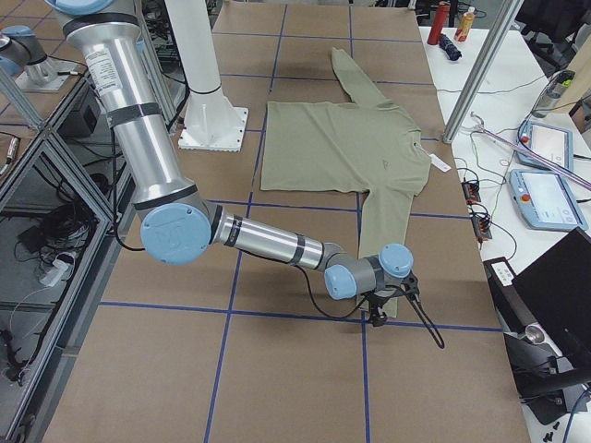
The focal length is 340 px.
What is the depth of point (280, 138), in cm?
145.0
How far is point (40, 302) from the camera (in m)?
1.782
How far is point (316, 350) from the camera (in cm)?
95.7
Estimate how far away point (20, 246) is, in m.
1.961
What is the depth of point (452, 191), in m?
1.288
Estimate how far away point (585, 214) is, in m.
1.346
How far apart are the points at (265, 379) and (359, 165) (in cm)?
85.0
